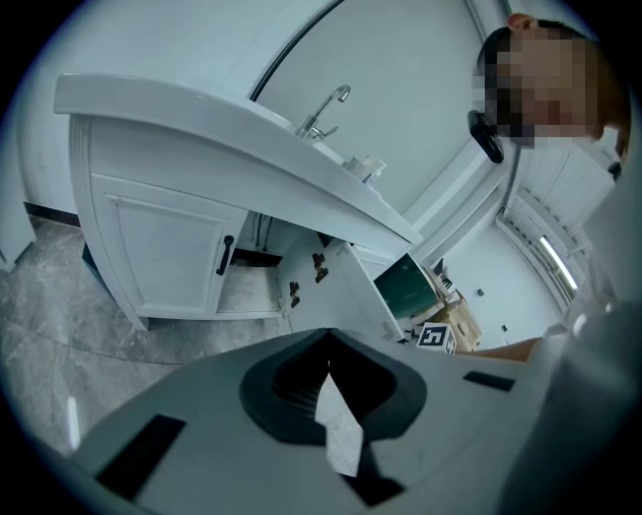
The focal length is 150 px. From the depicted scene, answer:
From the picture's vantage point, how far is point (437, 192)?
1215 millimetres

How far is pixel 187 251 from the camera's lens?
25.9 centimetres

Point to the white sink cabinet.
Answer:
(161, 260)

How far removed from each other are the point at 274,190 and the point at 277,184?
1.2cm

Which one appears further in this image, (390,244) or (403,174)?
(403,174)

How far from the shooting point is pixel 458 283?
120.23 inches

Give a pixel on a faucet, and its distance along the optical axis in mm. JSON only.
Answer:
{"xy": [308, 124], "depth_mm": 469}

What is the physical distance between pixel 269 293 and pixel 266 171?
1.869 ft

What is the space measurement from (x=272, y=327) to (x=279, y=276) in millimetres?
294

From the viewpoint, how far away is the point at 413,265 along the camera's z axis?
2.511 ft

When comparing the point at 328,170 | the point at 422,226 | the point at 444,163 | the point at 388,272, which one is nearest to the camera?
the point at 328,170

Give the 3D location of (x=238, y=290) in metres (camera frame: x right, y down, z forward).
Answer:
(-0.344, 0.137, 0.593)

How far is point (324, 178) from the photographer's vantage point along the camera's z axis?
0.743ft

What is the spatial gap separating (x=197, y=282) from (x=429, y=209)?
1780 mm

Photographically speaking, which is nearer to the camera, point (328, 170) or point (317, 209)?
point (328, 170)

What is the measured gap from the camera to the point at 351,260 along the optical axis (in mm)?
416

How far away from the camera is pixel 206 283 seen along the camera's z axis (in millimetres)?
349

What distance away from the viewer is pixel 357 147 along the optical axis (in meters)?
0.780

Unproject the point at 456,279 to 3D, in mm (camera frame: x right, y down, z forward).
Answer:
(3469, 592, 3100)
